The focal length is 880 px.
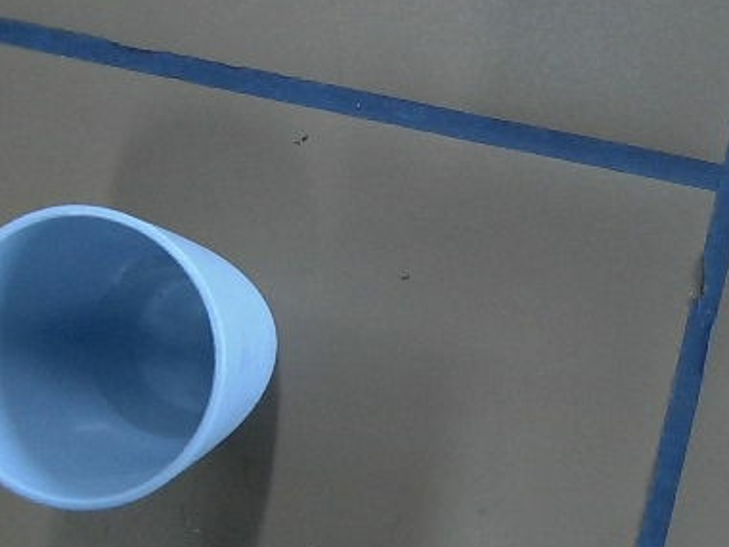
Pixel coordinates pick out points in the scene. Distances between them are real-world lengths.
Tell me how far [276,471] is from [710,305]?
170 millimetres

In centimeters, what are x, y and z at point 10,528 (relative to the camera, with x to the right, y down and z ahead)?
(-13.5, 9.8, 34.4)

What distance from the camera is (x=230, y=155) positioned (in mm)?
338

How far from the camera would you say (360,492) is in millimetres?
326

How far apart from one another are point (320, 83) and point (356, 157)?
0.031 metres

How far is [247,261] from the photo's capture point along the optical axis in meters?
0.336

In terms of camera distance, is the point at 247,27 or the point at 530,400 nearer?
the point at 530,400

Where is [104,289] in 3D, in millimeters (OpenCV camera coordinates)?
(-89, 6, 311)

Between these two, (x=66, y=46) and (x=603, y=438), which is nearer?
(x=603, y=438)

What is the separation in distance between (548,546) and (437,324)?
90mm

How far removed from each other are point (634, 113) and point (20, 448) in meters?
0.230

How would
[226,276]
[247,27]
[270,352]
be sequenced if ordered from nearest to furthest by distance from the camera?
[226,276] → [270,352] → [247,27]

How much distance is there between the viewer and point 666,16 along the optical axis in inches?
12.46

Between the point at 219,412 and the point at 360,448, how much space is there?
10.3 centimetres

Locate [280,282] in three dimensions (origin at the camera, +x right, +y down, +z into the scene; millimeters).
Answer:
(-31, 3, 334)

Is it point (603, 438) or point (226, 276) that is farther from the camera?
point (603, 438)

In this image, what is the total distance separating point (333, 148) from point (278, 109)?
0.025 m

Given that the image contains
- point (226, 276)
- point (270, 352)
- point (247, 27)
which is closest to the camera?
point (226, 276)

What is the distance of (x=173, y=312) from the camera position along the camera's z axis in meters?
0.332

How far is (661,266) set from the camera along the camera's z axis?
12.32 inches

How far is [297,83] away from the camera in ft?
1.100

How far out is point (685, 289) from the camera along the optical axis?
12.25 inches

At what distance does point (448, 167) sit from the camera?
0.326 meters
